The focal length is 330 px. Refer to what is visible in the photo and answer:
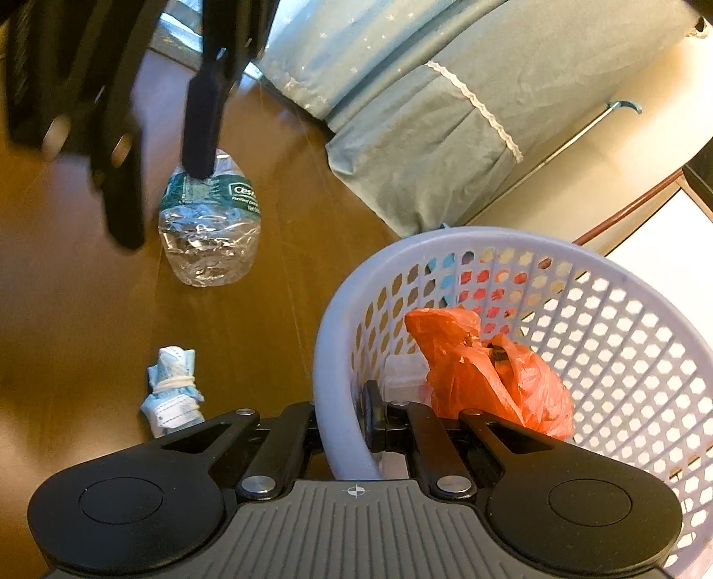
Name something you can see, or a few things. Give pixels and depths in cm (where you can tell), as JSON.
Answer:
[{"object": "pale blue bed skirt", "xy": [424, 112], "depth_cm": 66.0}, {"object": "lavender mesh basket", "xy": [602, 321]}, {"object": "mask", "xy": [174, 392], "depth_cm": 18.7}, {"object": "bottle", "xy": [210, 232], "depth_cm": 25.5}, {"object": "orange plastic bag", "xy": [481, 374]}]

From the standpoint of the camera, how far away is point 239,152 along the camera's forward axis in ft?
1.508

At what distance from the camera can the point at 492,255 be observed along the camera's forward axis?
0.221 m

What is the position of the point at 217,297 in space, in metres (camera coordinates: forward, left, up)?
(0.272, 0.118, 0.013)

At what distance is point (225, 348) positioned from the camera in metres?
0.250

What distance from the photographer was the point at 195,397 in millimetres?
197

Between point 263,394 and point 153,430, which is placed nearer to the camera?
point 153,430

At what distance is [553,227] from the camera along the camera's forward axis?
0.776 meters

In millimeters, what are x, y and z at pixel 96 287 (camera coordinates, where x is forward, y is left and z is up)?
(188, 183, 18)

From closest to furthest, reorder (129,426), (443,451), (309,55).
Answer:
(443,451) < (129,426) < (309,55)

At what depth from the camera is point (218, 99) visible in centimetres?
14.7

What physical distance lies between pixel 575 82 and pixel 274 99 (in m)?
0.759

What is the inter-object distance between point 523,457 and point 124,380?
0.212 m

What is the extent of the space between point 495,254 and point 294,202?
34.3 cm

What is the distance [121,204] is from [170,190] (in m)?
0.141

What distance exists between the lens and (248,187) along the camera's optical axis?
0.299 meters

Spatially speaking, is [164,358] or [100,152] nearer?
[100,152]

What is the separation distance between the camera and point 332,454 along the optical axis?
3.27 inches
